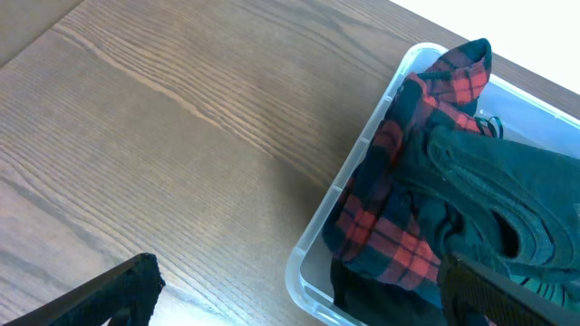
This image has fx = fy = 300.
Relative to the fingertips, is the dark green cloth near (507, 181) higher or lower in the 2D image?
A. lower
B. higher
B
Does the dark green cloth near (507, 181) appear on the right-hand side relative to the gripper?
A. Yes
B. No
A
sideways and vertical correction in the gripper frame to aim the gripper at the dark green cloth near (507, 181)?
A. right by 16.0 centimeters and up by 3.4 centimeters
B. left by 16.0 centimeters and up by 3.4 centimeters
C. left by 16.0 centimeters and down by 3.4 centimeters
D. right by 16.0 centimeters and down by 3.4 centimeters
D
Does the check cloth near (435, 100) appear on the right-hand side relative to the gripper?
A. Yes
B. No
A
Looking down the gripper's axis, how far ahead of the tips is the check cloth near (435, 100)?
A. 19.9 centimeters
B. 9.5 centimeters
A
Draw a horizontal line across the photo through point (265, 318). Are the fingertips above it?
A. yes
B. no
A
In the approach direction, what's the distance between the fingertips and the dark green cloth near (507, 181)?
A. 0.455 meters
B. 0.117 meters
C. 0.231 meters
B
